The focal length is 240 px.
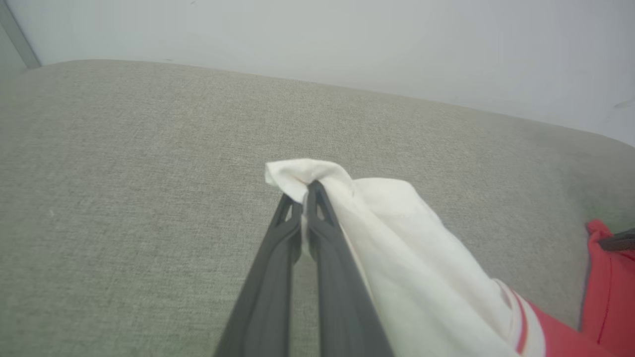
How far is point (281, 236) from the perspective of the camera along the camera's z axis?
7.3 centimetres

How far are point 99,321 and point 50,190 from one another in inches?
4.25

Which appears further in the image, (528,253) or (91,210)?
(528,253)

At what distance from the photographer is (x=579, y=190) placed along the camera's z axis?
0.861ft

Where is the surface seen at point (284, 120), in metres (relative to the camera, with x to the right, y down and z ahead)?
(-0.034, -0.052, 0.262)

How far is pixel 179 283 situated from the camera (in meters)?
0.135

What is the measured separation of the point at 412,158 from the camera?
0.818 ft

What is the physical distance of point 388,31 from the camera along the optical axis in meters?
0.464

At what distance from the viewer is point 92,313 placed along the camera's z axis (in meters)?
0.119

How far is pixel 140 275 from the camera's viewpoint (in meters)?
0.135

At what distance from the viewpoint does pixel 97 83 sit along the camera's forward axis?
0.270m

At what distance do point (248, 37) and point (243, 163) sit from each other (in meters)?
0.366

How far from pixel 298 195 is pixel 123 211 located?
0.470ft

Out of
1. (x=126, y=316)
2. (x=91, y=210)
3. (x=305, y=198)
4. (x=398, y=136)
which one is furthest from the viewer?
(x=398, y=136)

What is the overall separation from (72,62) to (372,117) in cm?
40.8

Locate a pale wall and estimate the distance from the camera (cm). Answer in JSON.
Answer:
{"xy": [318, 40], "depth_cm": 47.3}

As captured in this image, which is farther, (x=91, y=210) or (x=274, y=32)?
(x=274, y=32)

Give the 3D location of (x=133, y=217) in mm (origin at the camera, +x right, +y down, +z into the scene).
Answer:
(-120, 32, 158)
